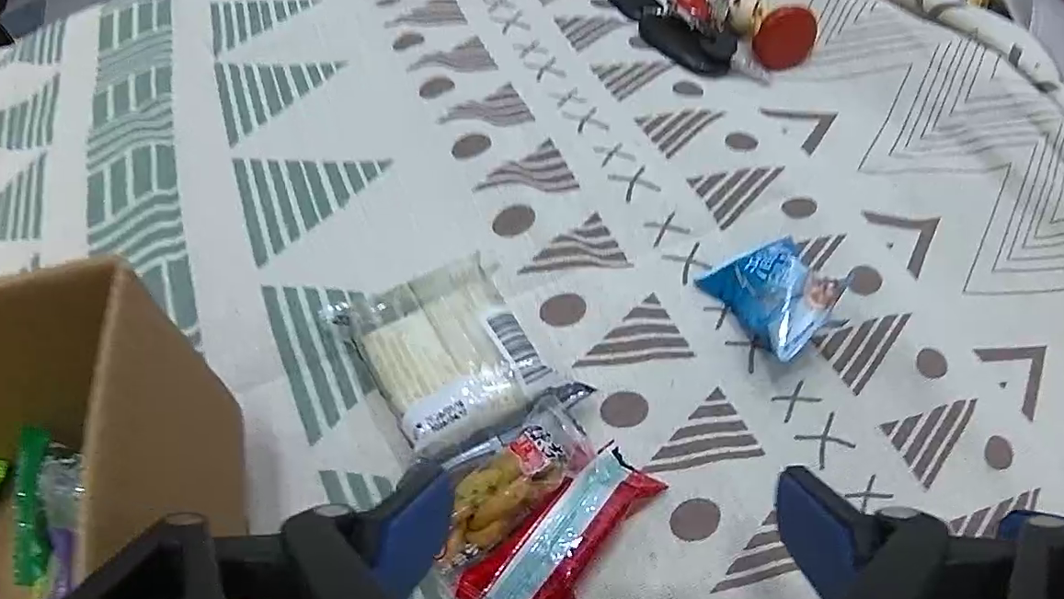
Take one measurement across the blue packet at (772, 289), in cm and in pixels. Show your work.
True size ≈ 3.4 cm
Edge pixels: (741, 323), (800, 259)
Apparent size = sqrt((800 - 741)^2 + (323 - 259)^2) = 87 px
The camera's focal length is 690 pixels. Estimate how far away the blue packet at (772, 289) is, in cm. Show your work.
Distance = focal length * true size / apparent size = 690 * 3.4 / 87 = 27.0 cm
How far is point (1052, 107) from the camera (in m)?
0.331
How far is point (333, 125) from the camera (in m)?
0.306
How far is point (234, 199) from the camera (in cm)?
27.4
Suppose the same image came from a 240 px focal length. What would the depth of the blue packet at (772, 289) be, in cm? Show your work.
Distance = focal length * true size / apparent size = 240 * 3.4 / 87 = 9.4 cm
